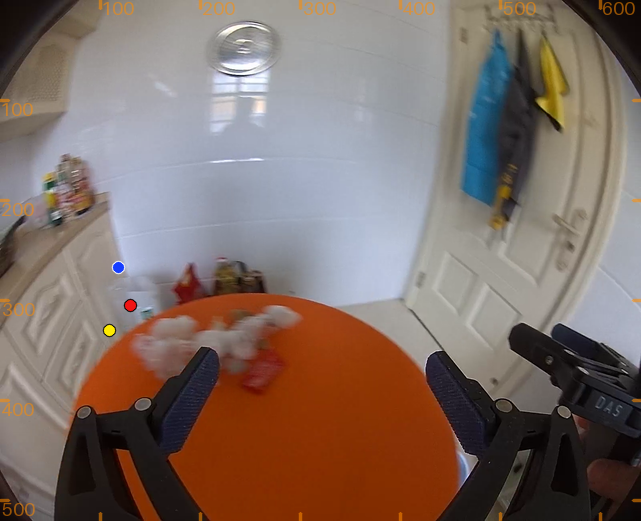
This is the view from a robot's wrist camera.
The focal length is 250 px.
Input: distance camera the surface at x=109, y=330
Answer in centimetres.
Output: About 62.7 centimetres from the camera.
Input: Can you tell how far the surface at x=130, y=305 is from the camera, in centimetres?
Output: Depth: 77.7 centimetres.
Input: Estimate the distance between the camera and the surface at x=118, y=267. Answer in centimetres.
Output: Around 71.4 centimetres.
